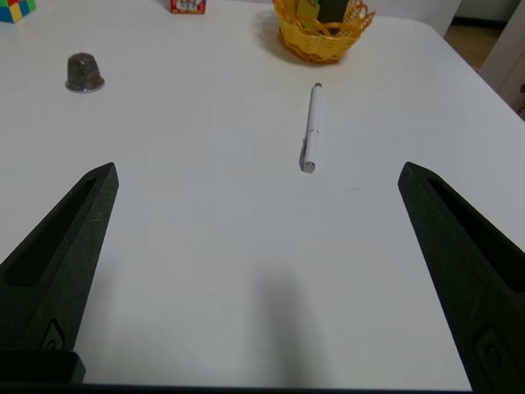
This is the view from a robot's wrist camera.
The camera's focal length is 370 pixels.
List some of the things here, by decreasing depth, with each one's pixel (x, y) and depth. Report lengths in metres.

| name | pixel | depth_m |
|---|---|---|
| brown coffee capsule | [84, 76] | 0.336 |
| white pen | [313, 133] | 0.312 |

